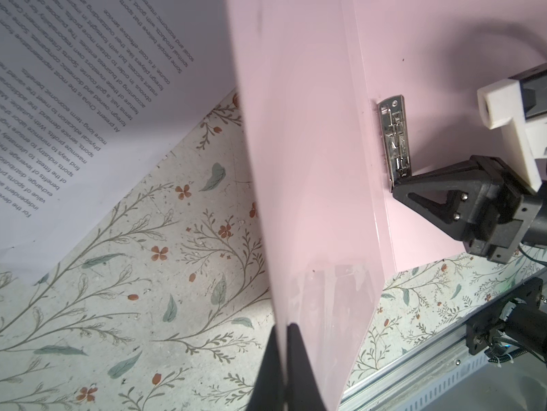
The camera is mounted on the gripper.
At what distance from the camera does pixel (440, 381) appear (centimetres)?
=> 38.1 cm
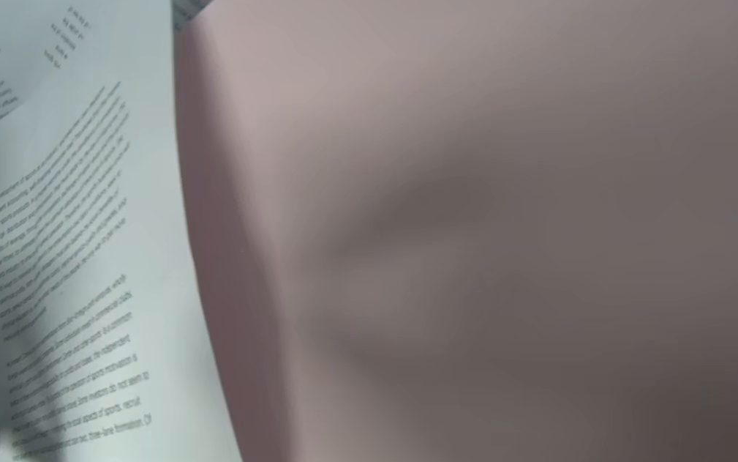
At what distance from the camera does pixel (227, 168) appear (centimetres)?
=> 14.7 cm
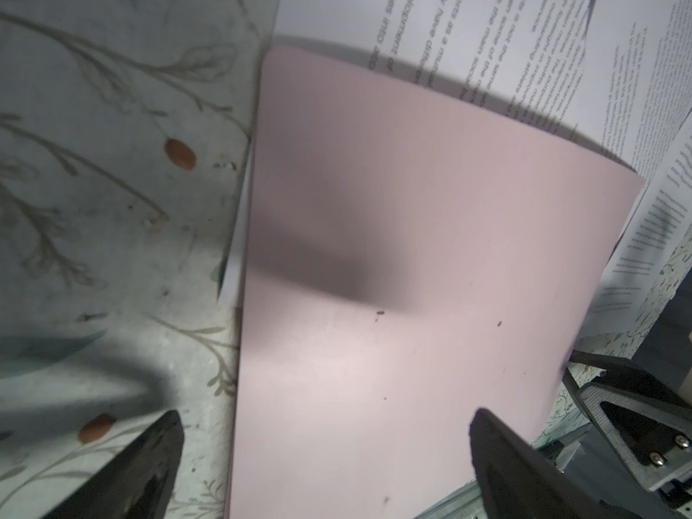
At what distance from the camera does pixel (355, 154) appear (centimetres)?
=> 9.9 cm
